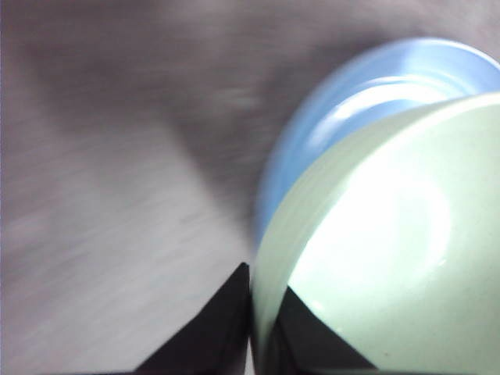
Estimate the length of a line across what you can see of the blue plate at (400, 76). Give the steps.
Physical size ≈ 14.3 cm
Edges: (262, 178), (469, 46)
Apparent size = sqrt((469 - 262)^2 + (178 - 46)^2) = 246 px
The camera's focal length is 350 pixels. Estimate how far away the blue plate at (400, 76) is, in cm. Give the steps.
Distance from the camera = focal length * physical size / apparent size = 350 * 14.3 / 246 = 20.3 cm
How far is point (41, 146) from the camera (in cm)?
17.0
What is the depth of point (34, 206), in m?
0.17
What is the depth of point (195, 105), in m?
0.19
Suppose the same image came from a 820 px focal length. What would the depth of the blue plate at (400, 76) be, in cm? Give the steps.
Distance from the camera = focal length * physical size / apparent size = 820 * 14.3 / 246 = 47.7 cm
